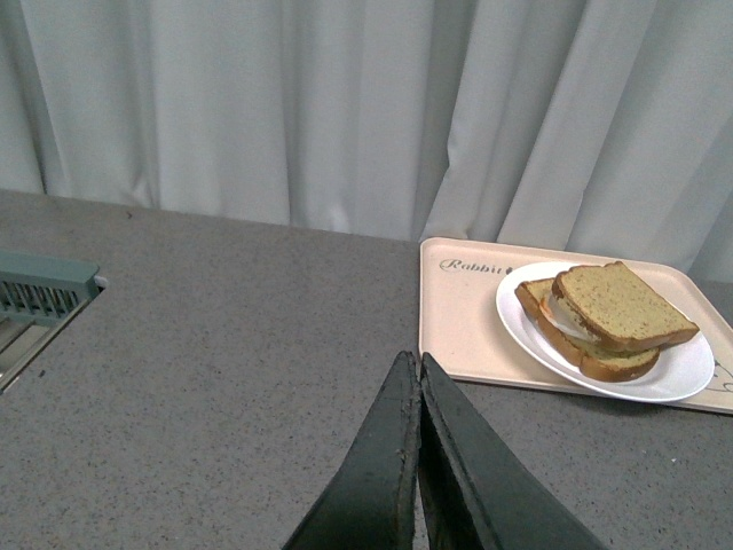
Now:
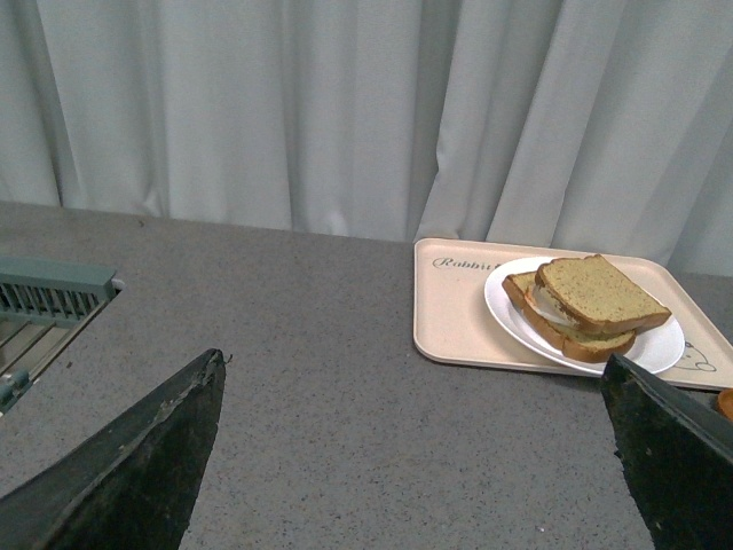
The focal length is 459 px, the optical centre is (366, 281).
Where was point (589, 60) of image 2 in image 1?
[618, 48]
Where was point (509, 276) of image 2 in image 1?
[522, 283]
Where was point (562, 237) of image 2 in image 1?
[579, 240]
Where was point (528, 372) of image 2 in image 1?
[543, 391]
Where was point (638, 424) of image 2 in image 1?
on the gripper
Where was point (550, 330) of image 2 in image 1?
[567, 344]
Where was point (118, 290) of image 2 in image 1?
[101, 288]
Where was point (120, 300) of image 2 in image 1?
[102, 300]
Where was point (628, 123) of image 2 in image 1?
[656, 119]
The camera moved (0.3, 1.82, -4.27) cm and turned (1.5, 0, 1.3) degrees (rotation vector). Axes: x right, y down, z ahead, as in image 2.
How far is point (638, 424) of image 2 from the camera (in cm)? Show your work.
Match in image 1: it moves with the camera, so can't triangulate
Depth by eye ≈ 8.6 cm
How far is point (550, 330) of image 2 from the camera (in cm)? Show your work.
Match in image 1: (567, 344)
Lens distortion: small
With the camera's turn undone = (567, 344) rotated by (-1.5, 0, -1.3) degrees = (569, 352)
Disparity in y = 352 − 330 = 22 px
Pixels from centre = 352 − 281 = 71 px
Depth = (focal length × move down − pixels from centre × move ahead) / disparity = (459 × 1.82 − 71 × (-4.27)) / 22 = (835.38 − (-303.17)) / 22 = 1138.55 / 22 = 51.8 cm
